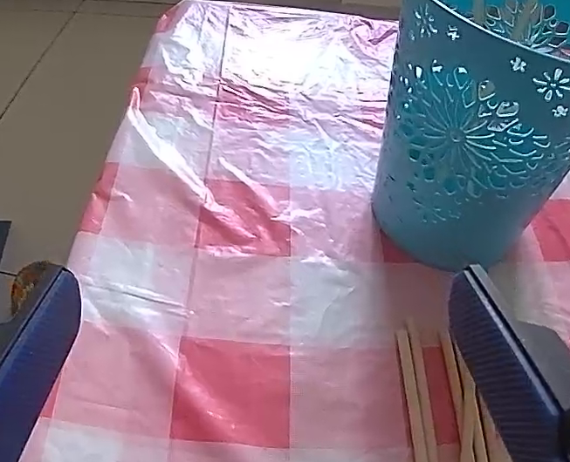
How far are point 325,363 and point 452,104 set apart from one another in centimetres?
14.1

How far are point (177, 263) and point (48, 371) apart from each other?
7.69 inches

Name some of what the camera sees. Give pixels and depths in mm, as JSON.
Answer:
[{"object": "teal cut-out basket", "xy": [484, 121], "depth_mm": 223}, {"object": "tabletop", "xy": [249, 261], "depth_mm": 303}]

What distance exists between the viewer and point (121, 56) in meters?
1.134

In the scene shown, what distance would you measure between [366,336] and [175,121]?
19.8 cm

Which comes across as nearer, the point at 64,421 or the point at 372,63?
the point at 64,421

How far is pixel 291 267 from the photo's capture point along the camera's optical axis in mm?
304

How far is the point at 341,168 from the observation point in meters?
0.360

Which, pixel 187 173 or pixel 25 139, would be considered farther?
pixel 25 139

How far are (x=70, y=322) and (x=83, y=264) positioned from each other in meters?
0.182

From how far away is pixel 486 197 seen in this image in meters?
0.257

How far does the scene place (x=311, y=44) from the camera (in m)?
0.450

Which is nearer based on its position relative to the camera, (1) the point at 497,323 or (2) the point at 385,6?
(1) the point at 497,323

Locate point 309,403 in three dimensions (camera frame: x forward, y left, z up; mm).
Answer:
(252, -12, -84)

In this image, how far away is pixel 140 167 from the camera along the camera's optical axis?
334 millimetres

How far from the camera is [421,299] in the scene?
0.982 ft

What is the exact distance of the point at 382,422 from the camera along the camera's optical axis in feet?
0.817

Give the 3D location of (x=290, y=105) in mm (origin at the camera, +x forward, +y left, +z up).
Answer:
(393, -4, 93)
